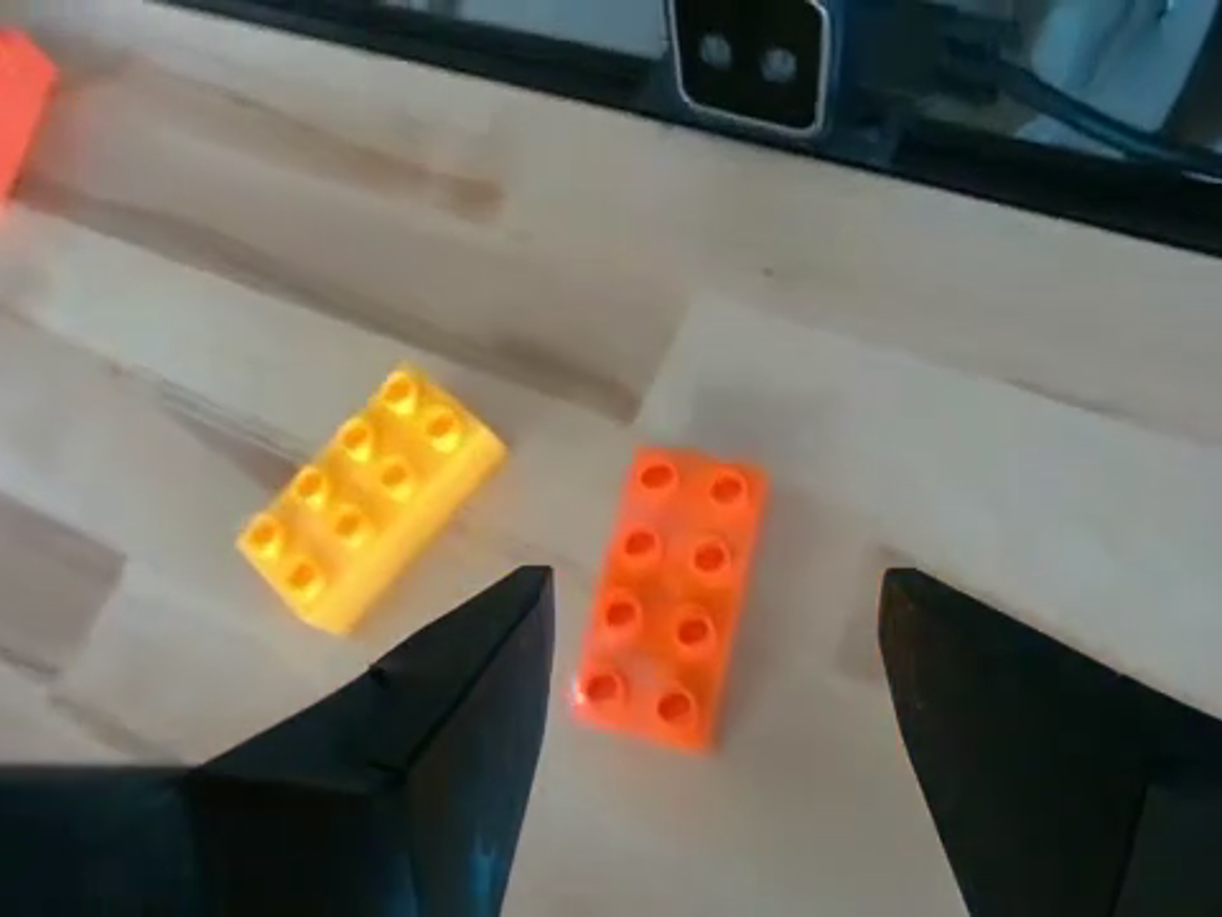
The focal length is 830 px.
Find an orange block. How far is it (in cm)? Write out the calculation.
Pixel: (647, 686)
Edges: (637, 734), (706, 458)
Apparent size = sqrt((706 - 637)**2 + (734 - 458)**2) = 284 px
Physical size ~ 6.2 cm
Distance = focal length * physical size / apparent size = 830 * 6.2 / 284 = 18.1 cm
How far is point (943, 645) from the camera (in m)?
0.088
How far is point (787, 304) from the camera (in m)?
0.221
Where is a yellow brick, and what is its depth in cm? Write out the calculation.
Pixel: (365, 505)
Edges: (281, 595), (462, 408)
Apparent size = sqrt((462 - 281)**2 + (595 - 408)**2) = 260 px
Physical size ~ 6.2 cm
Distance = focal length * physical size / apparent size = 830 * 6.2 / 260 = 19.8 cm
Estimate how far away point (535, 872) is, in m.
0.186
